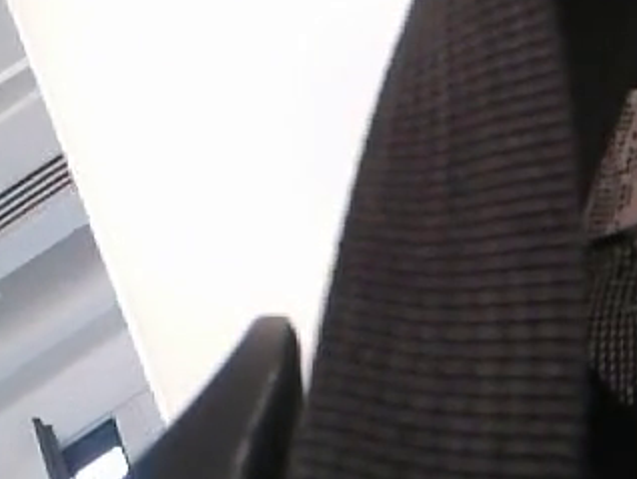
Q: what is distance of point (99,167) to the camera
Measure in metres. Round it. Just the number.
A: 1.41
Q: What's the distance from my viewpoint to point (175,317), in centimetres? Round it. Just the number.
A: 122
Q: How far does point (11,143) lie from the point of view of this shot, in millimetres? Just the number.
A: 3028
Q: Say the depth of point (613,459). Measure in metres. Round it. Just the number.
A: 0.09
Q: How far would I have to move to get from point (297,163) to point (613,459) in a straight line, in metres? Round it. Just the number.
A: 1.07
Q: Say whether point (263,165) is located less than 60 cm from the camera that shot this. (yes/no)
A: No.
